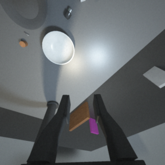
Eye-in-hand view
<question>Answer this for the image: the bowl at column 58, row 47 closer to the camera than the plug at column 68, row 13? Return JSON.</question>
<answer>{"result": false}</answer>
<question>How far is the plate at column 26, row 12 from me, looking through this camera? Report lengths in m. Round it. Return JSON.</question>
<answer>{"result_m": 0.29}</answer>
<question>For this image, determine the depth of the cylinder at column 23, row 43. Report lengths in m. Round it. Return JSON.</question>
<answer>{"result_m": 0.34}</answer>
<question>Estimate the true distance between the bowl at column 58, row 47 and the plug at column 68, row 13. Report lengths in m. Round it. Return JSON.</question>
<answer>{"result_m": 0.14}</answer>
<question>depth of the bolt at column 27, row 34
Report lengths in m. Round it. Return JSON.</question>
<answer>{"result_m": 0.33}</answer>
<question>Can you measure the cylinder at column 23, row 43 to the bolt at column 27, row 34? Report lengths in m. Round it. Return JSON.</question>
<answer>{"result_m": 0.04}</answer>
<question>the surface at column 103, row 11 vs the surface at column 154, row 95, which is further away
Return JSON.</question>
<answer>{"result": "surface at column 154, row 95"}</answer>
<question>The surface at column 103, row 11 to the plate at column 26, row 12, how far? Report lengths in m. Round it. Return JSON.</question>
<answer>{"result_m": 0.30}</answer>
